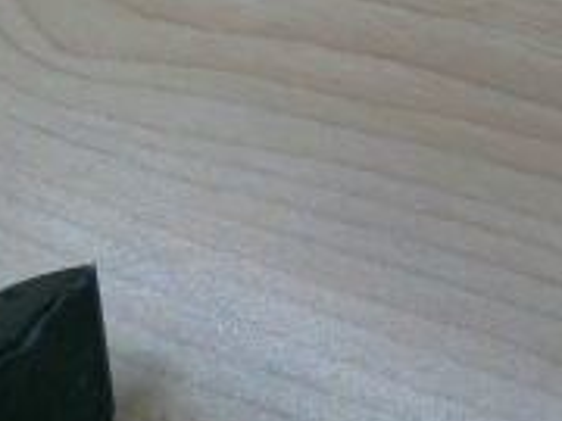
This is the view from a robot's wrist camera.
- Distance from camera to point [176, 219]: does it exceed 250 millimetres? (Y/N)
- N
- What depth does the camera see point [285, 7] at? Roughly is fine. Spell it out.
- One hundred thirty-four millimetres
- Estimate how far point [285, 7] lies from point [85, 82] in the physical scene. Roughly is fine. Spell it out.
- Forty millimetres
- Does point [48, 350] fall at a range of less than 40 millimetres from the camera? (Y/N)
- N
- Need depth of point [85, 82] from the camera. Roughly is fine. Spell it out.
- One hundred thirty millimetres
- how far is it point [48, 350] to point [20, 107]
Roughly is fine. Spell it out.
- Sixty-eight millimetres
